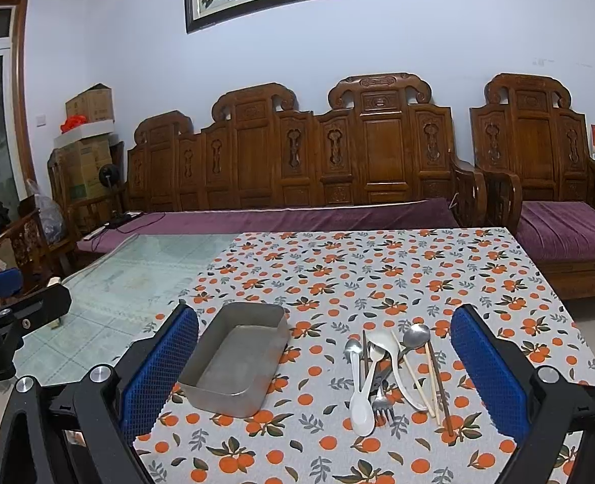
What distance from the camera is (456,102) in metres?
1.298

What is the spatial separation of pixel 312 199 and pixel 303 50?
0.813 m

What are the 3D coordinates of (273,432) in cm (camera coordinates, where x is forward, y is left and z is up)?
(35.4, 3.7, -24.9)

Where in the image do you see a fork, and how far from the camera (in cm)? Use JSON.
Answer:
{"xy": [383, 407], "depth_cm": 36.2}

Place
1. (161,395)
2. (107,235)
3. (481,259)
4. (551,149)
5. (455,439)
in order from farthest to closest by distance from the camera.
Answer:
(107,235) → (551,149) → (481,259) → (455,439) → (161,395)

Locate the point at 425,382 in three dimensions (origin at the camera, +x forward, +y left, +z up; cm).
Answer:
(38.5, -17.7, -20.4)

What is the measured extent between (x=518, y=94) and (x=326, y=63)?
1.018m

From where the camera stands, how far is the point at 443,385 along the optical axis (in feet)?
1.217

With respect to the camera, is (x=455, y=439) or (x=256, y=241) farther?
(x=256, y=241)

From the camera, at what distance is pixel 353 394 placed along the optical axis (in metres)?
0.385

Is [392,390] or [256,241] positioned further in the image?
[256,241]

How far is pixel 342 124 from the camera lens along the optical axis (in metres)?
1.492

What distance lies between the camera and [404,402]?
36.4 centimetres

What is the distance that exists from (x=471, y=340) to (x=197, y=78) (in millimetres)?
2025

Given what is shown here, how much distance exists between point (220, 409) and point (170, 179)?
1.787 m

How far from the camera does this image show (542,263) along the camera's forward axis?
31.26 inches

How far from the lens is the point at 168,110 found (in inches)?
72.07

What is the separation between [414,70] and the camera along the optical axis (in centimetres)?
130.9
